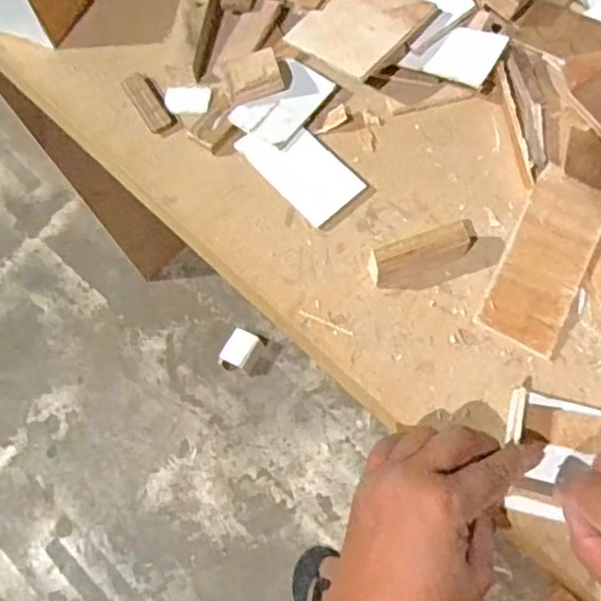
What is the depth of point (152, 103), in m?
0.511
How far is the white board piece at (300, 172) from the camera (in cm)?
47.7
